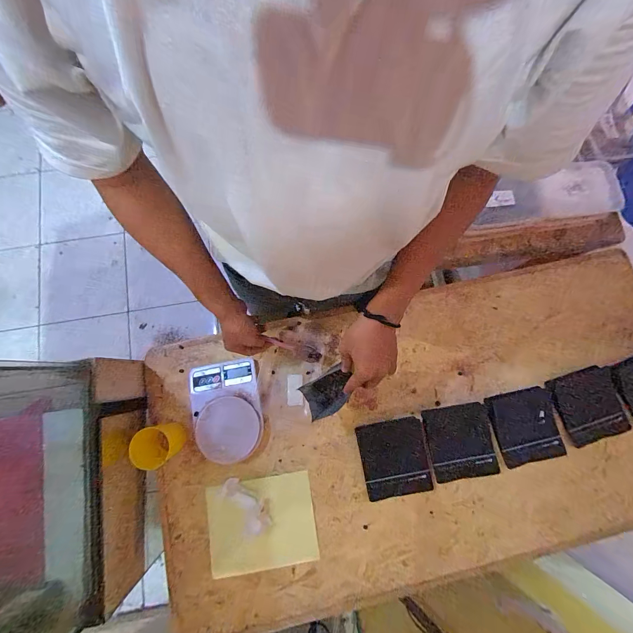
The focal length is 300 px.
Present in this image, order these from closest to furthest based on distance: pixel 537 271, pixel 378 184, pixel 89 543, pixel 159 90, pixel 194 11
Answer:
pixel 194 11, pixel 159 90, pixel 378 184, pixel 89 543, pixel 537 271

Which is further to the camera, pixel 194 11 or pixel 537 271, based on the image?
pixel 537 271

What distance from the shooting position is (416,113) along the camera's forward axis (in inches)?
7.47

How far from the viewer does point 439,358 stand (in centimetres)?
67.0

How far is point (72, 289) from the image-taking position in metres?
1.401

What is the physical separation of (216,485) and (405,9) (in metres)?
0.715

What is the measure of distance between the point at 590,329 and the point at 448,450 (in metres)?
0.447

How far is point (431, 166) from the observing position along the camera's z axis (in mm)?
229

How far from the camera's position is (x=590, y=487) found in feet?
2.069

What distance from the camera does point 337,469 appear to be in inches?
24.57

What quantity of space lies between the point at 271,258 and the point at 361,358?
19.1 centimetres

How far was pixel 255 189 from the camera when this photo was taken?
24.3 cm

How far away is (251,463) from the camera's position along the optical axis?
61.7 centimetres

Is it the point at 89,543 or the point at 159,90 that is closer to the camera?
the point at 159,90

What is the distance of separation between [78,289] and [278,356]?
1.301 metres

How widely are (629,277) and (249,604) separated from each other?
1101mm

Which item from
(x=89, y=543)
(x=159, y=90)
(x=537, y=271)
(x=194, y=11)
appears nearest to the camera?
(x=194, y=11)

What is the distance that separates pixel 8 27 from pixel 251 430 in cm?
58.7

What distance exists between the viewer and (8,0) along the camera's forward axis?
0.456ft

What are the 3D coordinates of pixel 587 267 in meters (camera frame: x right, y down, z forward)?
(0.658, -0.120, 0.723)

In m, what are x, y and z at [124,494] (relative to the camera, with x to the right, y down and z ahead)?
(-0.387, 0.360, 0.602)

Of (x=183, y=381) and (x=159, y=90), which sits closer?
(x=159, y=90)

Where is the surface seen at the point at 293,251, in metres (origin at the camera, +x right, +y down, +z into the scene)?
(-0.025, -0.071, 0.324)
